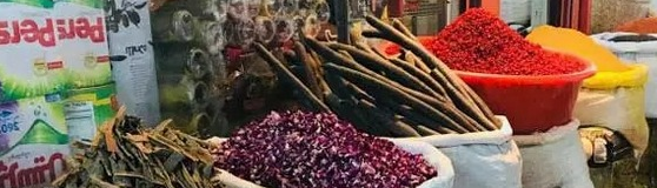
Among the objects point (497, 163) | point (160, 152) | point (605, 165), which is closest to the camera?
point (160, 152)

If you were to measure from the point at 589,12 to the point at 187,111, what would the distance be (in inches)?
89.9

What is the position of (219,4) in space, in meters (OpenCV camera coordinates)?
(-0.22, -0.19, 1.51)

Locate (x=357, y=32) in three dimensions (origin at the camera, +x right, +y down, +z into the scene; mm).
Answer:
(68, -144, 1668)

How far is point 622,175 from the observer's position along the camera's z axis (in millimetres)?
2605

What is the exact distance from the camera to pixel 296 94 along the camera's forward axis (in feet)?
4.93

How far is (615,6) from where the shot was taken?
3.25 m

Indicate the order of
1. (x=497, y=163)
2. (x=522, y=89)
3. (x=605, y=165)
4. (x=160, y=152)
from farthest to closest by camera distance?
(x=605, y=165), (x=522, y=89), (x=497, y=163), (x=160, y=152)

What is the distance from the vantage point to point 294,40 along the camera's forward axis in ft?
5.18

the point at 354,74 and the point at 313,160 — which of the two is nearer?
the point at 313,160

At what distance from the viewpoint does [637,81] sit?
6.95 ft

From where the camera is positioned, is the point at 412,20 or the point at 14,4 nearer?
the point at 14,4

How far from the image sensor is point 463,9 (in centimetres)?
250

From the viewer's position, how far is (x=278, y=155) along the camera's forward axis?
1096 mm

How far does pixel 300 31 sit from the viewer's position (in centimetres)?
168

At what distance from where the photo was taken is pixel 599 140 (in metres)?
2.03

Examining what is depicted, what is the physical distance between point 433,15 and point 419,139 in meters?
1.26

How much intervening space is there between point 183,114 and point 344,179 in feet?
1.74

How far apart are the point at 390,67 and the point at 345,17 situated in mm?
352

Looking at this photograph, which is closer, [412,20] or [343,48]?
[343,48]

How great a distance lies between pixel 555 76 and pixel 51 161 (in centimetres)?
104

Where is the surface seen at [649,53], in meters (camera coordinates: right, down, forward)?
(1.12, -0.14, 2.42)

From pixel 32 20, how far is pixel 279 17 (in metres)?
0.71
